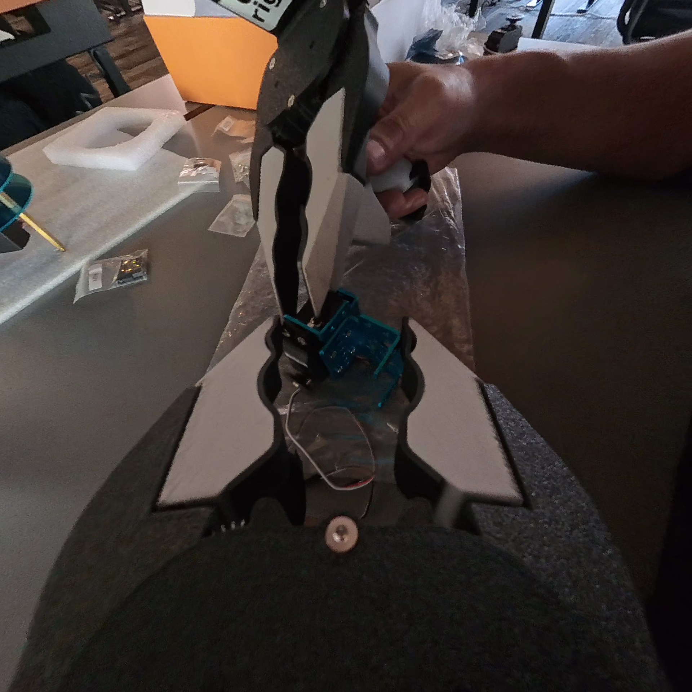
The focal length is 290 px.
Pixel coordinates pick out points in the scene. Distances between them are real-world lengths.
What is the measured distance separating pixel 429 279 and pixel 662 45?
0.23 m

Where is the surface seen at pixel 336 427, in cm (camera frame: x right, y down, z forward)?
(-0.6, 4.9, 17.3)

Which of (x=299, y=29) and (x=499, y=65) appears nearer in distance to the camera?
(x=299, y=29)

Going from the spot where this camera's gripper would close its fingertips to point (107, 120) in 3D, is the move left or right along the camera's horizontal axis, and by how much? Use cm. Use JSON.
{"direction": "left", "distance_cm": 31.3}

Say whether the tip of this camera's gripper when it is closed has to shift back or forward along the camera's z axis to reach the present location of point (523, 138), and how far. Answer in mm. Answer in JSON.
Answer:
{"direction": "forward", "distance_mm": 73}

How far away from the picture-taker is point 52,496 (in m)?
0.17

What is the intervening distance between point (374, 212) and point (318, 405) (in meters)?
0.12

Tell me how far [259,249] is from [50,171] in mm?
314

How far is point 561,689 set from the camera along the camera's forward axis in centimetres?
3.7

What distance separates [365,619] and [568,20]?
421.2 cm

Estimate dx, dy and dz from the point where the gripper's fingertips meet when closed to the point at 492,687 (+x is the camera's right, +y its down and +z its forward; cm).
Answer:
(1.9, 5.8, -11.6)

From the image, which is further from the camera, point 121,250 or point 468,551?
point 121,250

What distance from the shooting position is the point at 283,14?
0.504 ft

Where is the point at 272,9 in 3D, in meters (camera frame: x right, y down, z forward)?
(-0.038, -0.174, 0.150)

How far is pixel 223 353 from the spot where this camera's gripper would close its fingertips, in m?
0.10

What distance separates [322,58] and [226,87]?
0.36 meters

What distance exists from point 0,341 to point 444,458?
1.094ft

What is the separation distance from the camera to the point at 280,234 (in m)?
0.16

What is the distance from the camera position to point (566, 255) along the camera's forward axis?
0.23 meters

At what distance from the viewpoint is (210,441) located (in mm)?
73

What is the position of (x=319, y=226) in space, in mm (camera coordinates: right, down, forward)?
(-12, -55, 132)

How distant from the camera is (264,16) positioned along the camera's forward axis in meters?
0.15

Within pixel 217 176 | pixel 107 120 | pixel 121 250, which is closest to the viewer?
pixel 121 250

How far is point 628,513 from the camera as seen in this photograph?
143 mm

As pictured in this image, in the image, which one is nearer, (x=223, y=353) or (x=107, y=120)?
(x=223, y=353)

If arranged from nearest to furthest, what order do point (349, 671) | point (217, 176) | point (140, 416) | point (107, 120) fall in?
1. point (349, 671)
2. point (140, 416)
3. point (217, 176)
4. point (107, 120)

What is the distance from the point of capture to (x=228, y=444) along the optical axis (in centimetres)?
7.2
